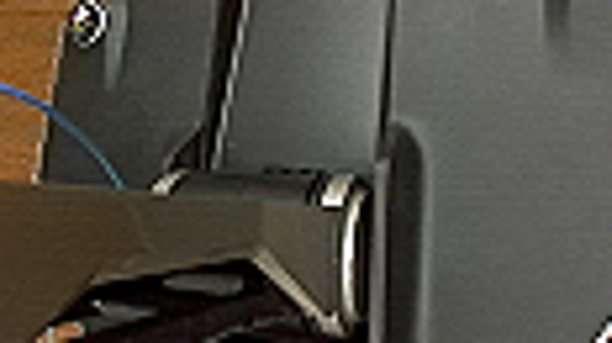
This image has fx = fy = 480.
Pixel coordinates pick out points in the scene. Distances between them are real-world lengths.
Give an estimate of the distance between pixel (451,13) and pixel (319,60).
=> 13.6 centimetres.
Given pixel (435,150) and pixel (208,18), return the one closer to the camera.
=> Pixel (435,150).
Depth estimate for pixel (319,60), please.
=> 48.8 centimetres.
How far is pixel (335,118) from me, looking through this camera?
=> 46.6 centimetres.
